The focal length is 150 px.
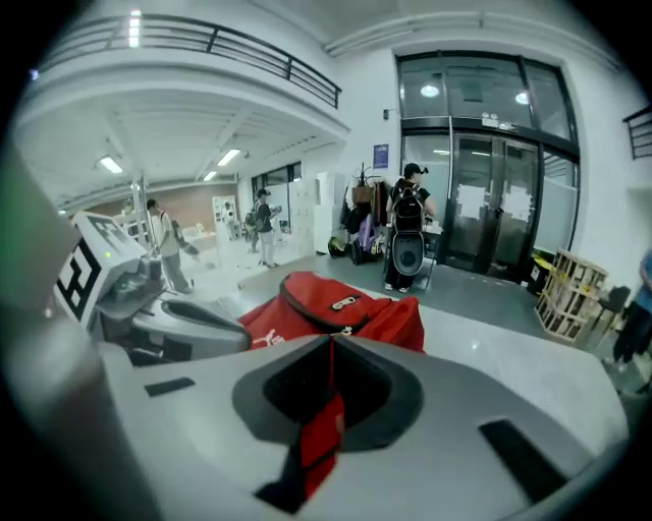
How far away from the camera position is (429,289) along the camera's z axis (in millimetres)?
1897

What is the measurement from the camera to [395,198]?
1448mm

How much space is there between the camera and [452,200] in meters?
2.222

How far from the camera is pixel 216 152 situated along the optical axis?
2691 mm

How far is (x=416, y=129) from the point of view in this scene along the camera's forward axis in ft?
7.050

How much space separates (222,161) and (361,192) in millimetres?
3310

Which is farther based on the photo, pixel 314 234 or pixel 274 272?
pixel 314 234

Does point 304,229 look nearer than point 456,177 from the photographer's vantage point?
No

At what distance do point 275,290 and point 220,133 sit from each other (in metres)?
3.229

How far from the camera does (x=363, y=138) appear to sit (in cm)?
252.8

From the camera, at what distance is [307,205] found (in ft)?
10.726

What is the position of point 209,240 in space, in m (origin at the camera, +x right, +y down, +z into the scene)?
(-2.780, -0.430, 2.945)

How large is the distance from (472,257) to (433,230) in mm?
1498

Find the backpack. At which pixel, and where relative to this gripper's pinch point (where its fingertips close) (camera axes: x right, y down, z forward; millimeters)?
(341,302), offset (26, 27, 172)

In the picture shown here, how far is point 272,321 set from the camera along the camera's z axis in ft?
0.934

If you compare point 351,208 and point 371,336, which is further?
point 351,208

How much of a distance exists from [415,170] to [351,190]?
4.015ft

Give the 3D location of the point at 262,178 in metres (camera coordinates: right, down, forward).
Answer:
(-2.529, -2.956, 4.950)
